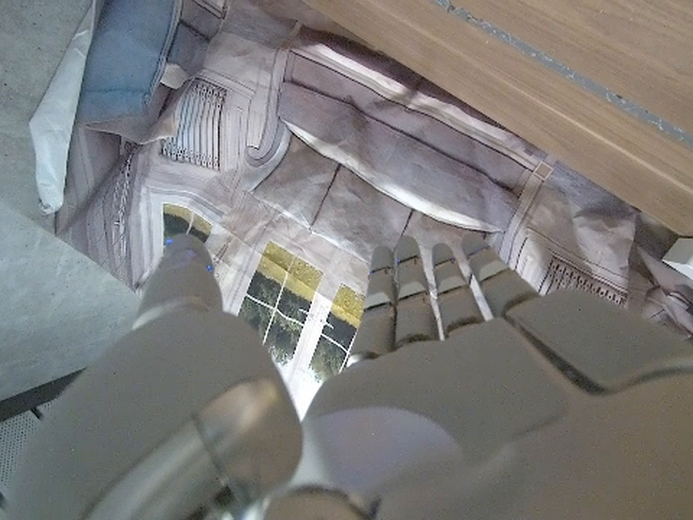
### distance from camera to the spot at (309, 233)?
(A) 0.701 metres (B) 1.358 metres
(A)

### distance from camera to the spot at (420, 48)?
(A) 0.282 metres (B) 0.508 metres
(B)

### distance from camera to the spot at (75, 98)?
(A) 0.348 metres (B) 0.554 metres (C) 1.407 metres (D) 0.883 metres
(D)

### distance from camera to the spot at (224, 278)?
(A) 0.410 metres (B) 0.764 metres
(B)

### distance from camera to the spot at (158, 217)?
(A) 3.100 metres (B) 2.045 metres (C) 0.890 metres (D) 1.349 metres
(C)

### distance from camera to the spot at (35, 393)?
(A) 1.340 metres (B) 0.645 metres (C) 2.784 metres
(A)

